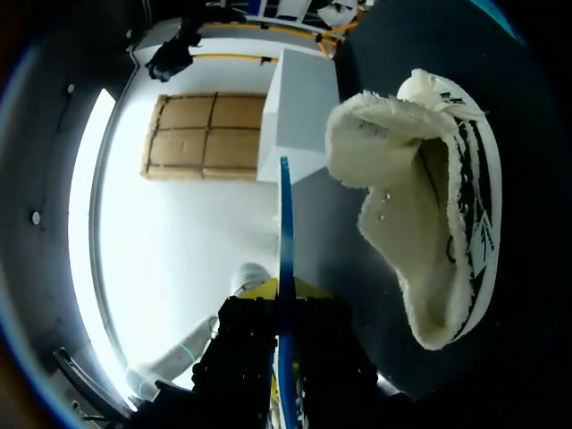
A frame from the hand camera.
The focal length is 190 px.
How far is the point at [211, 138] from me, looking through this camera? Tell me briefly.
The point at [211, 138] appears at a camera distance of 1.35 m.
Does the point at [333, 125] appear closer to the camera than the point at [167, 313] in this picture?
Yep
What's the distance to the point at [255, 173] from the camera position? Tell me briefly.
The distance between the lens and the point at [255, 173] is 1.41 m.
Compute the depth of the point at [214, 60] in camera coordinates. Tell me briefly.
In this image, the depth of the point at [214, 60] is roughly 1.39 m.
Tell me the distance between the point at [255, 173] and the point at [167, 313]. Tell me briefly.
Measured in 3D, the distance from the point at [255, 173] to the point at [167, 313] is 1.48 m.
Could you estimate how far the point at [162, 167] is from the camera? Tell me briefly.
The z-distance from the camera to the point at [162, 167] is 1.26 m.
